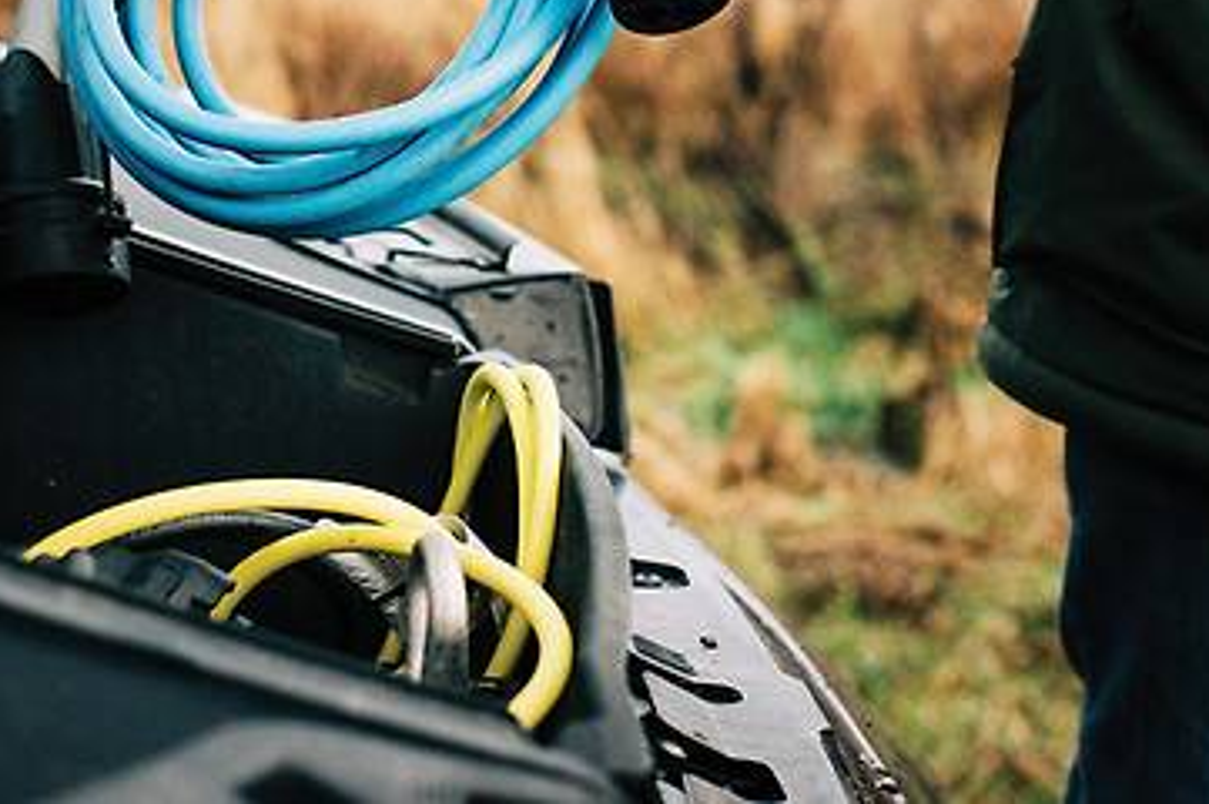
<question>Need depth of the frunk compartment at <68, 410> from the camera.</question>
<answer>about 1.50 meters</answer>
